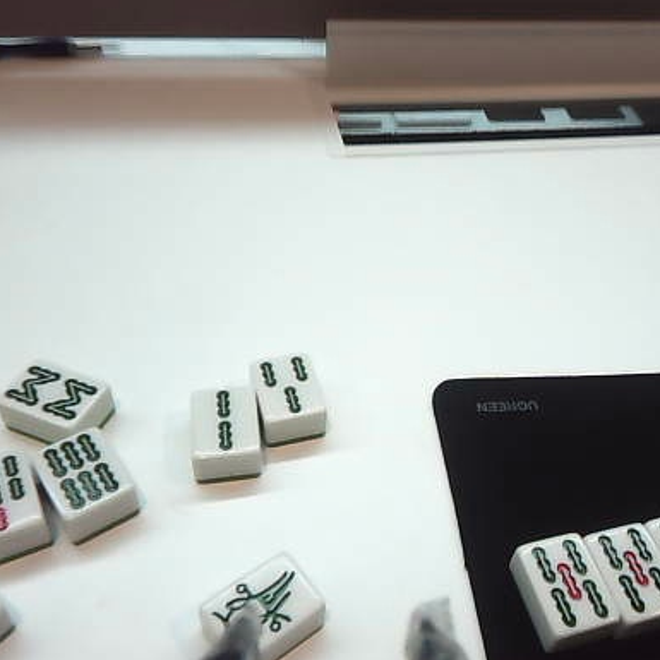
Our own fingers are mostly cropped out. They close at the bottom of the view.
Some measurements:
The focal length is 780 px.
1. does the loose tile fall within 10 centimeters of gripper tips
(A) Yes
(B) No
(B) No
